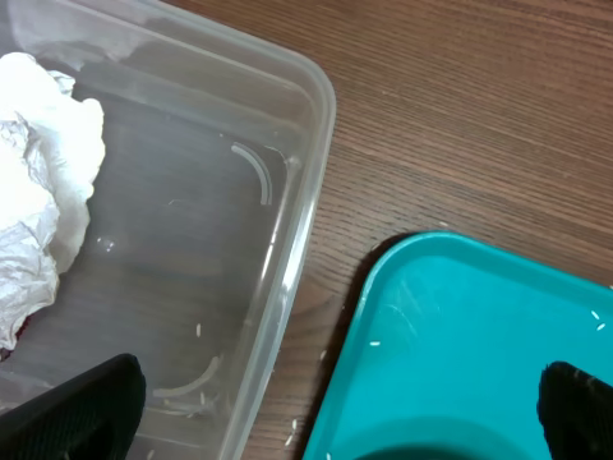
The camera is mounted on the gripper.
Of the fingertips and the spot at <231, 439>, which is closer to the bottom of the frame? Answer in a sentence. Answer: The spot at <231, 439> is closer to the bottom edge than the fingertips.
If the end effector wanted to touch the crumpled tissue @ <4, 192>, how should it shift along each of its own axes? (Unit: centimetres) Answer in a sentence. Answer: It needs 14.4 cm left, 1.0 cm up and 9.4 cm forward.
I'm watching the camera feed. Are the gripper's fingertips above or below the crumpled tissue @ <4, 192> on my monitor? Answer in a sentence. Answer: In the photo, the gripper's fingertips are below the crumpled tissue @ <4, 192>.
